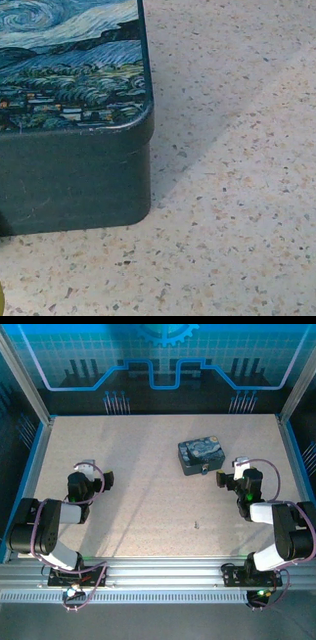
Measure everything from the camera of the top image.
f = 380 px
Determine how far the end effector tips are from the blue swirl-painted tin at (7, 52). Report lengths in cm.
12 centimetres.

